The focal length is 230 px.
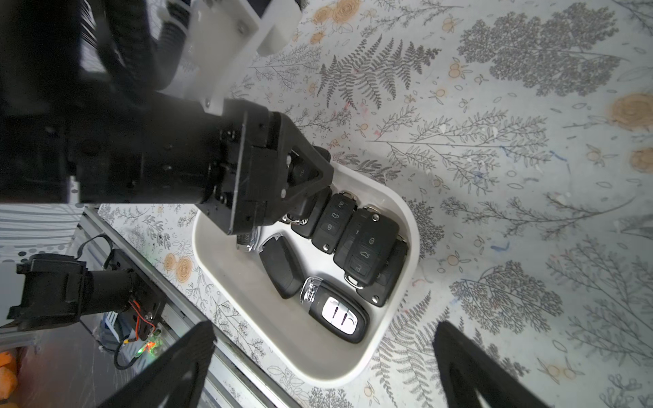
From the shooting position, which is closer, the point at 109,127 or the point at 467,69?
the point at 109,127

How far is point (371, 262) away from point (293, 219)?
3.61 inches

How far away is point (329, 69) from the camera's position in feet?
1.079

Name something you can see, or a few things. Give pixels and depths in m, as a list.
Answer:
- silver-faced fob [335,313]: 0.235 m
- plain black fob [282,268]: 0.270 m

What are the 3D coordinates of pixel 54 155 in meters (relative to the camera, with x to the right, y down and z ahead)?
(-0.101, -0.017, 0.086)

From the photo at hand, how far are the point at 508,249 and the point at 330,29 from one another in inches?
13.85

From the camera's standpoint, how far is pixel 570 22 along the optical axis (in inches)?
8.42

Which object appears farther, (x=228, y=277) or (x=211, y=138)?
(x=228, y=277)

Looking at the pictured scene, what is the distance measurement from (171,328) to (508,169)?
1.582ft

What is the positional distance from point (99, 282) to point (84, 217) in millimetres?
327

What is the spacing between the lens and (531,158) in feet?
0.672

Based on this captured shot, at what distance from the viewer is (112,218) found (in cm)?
50.7

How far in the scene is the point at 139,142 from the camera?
0.335 ft

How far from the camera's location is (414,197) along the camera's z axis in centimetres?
24.2

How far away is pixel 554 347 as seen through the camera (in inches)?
6.87

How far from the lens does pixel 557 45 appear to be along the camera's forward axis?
214 millimetres

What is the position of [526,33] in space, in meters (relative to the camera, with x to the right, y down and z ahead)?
(0.204, -0.160, 0.228)

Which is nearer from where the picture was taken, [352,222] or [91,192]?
[91,192]
